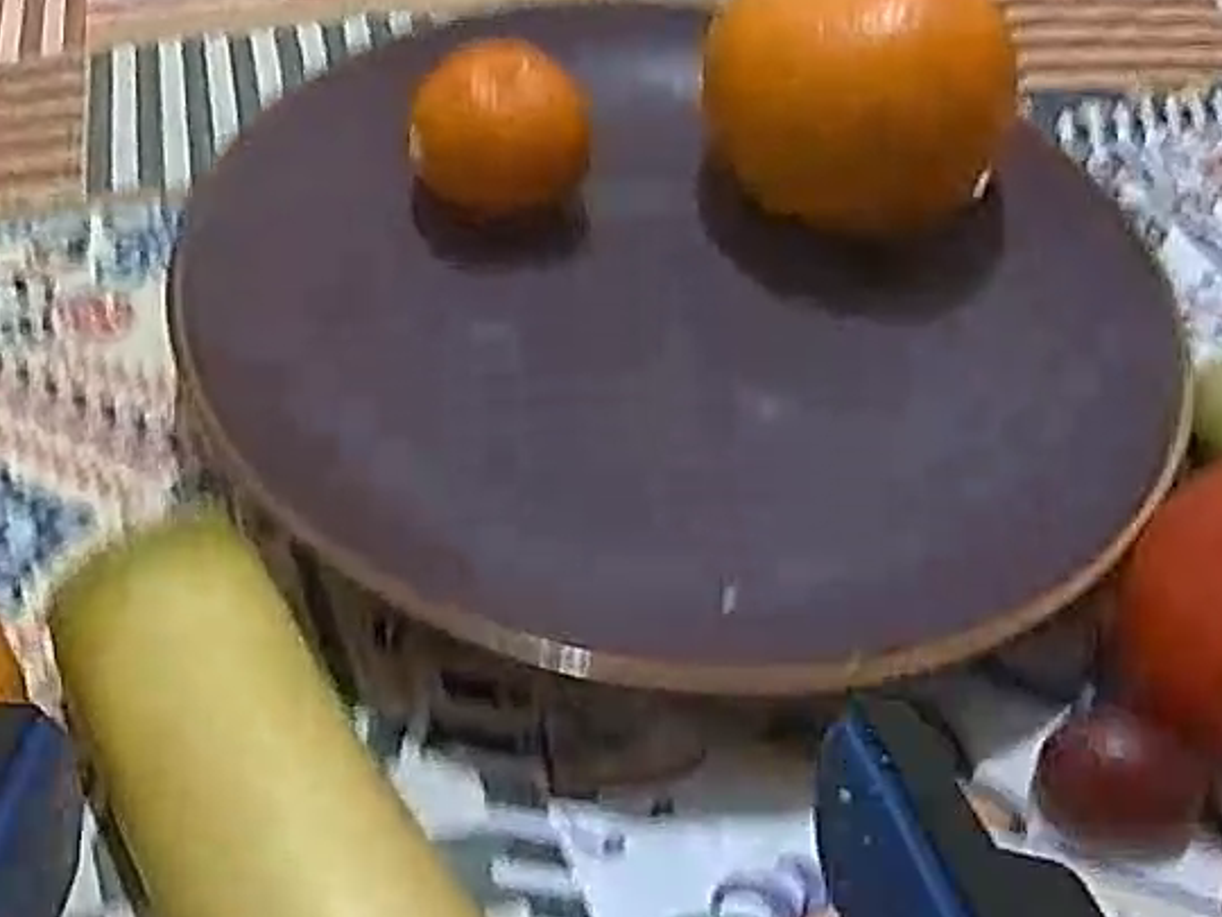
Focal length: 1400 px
The dark round plate at (677, 386), when compared with the yellow corn cob in the photo, sits on the right.
The horizontal direction the small orange at (501, 132) must move in the image to reach the yellow corn cob is left.
The way the yellow corn cob must go, vertically in the frame, to land at the dark round plate at (677, 386) is up.
In this shot, the vertical image direction of the small orange at (501, 132) with respect to the yellow corn cob is up.
toward the yellow corn cob, the camera-relative depth direction for the dark round plate at (677, 386): closer
Pushing the small orange at (501, 132) to the yellow corn cob moves it, in depth from the camera, closer
